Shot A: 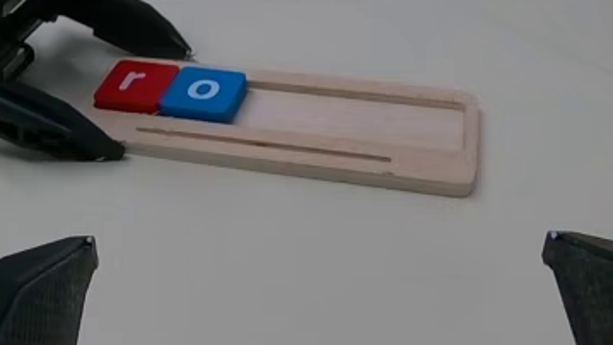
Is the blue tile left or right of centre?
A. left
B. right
A
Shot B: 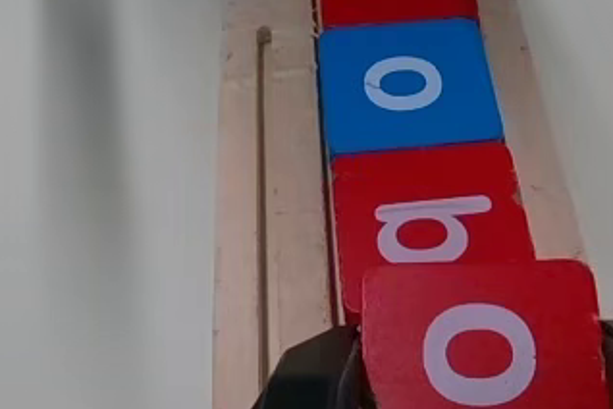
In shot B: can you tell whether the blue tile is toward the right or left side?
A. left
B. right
B
